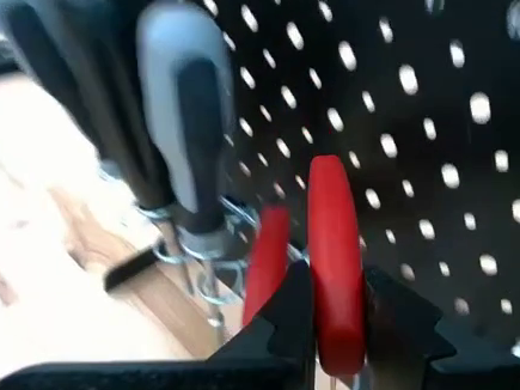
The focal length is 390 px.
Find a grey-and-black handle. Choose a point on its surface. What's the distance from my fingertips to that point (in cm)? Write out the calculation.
Where the fingertips would meet: at (343, 283), depth ≈ 10.9 cm
Grey-and-black handle: at (184, 66), depth ≈ 12.1 cm
Forward = object depth - fingertip depth = 12.1 - 10.9 = 1.2 cm
Right of the fingertips ≈ -4.8 cm
Down from the fingertips ≈ -6.6 cm
Distance = √(forward² + right² + down²) = √(1.2² + (-4.8)² + (-6.6)²) = 8.2 cm
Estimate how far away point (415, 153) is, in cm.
13.9
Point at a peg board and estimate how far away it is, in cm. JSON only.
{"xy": [489, 107], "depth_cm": 11.6}
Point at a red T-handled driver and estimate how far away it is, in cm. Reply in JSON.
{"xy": [332, 226], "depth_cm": 10.6}
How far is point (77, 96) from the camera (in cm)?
17.5
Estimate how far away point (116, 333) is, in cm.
27.6
